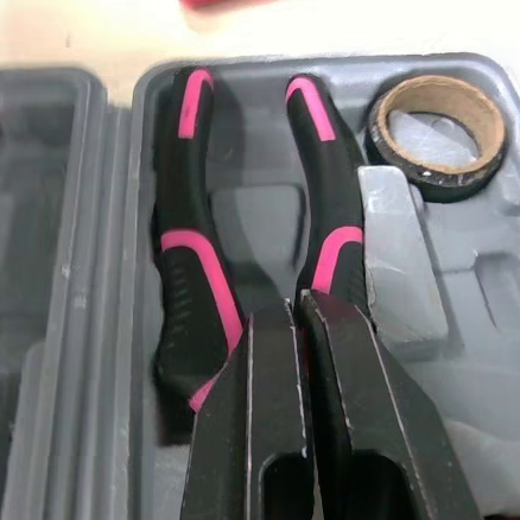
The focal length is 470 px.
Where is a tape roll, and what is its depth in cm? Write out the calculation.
Pixel: (450, 97)
Edges: (384, 94), (492, 174)
Size in the image = sqrt((492 - 384)^2 + (174 - 94)^2) = 134 px
Actual size ≈ 3.9 cm
Depth = focal length * actual size / size in the image = 470 * 3.9 / 134 = 13.7 cm
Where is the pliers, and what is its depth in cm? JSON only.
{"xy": [240, 368], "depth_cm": 7.1}
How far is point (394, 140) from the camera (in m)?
0.135
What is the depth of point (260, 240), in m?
0.127
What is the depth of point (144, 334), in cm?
10.6
